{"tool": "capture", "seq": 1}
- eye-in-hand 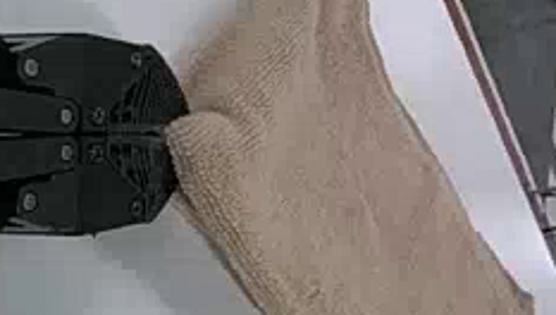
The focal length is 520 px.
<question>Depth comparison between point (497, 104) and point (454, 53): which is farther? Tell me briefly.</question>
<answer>Of point (497, 104) and point (454, 53), the one with the larger depth is point (497, 104).</answer>
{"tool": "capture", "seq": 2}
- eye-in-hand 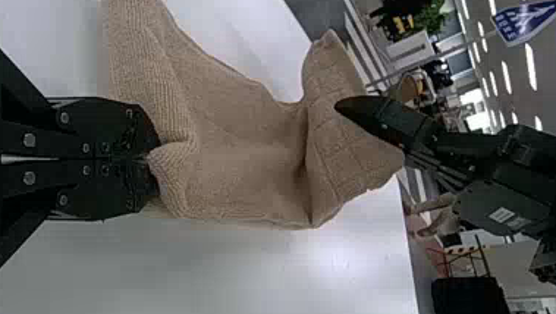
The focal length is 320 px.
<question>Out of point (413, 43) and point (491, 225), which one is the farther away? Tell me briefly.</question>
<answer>Of the pair point (413, 43) and point (491, 225), the one farther out is point (413, 43).</answer>
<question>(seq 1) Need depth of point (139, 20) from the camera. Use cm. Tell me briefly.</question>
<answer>Point (139, 20) is at a depth of 22.5 centimeters.</answer>
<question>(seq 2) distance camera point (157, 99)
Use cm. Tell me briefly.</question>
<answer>The camera is separated from point (157, 99) by 22.0 centimeters.</answer>
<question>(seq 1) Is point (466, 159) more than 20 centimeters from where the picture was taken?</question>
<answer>Yes</answer>
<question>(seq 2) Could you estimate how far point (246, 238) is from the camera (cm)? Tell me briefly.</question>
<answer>The distance from the camera to point (246, 238) is 30.5 centimeters.</answer>
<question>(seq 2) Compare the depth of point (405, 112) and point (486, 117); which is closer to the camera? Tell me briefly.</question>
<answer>Looking at point (405, 112) and point (486, 117), the camera sits closer to point (405, 112).</answer>
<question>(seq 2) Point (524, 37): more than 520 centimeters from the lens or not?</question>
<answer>No</answer>
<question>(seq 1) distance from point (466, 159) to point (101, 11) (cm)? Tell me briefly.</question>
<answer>The Euclidean distance from point (466, 159) to point (101, 11) measures 35.2 centimeters.</answer>
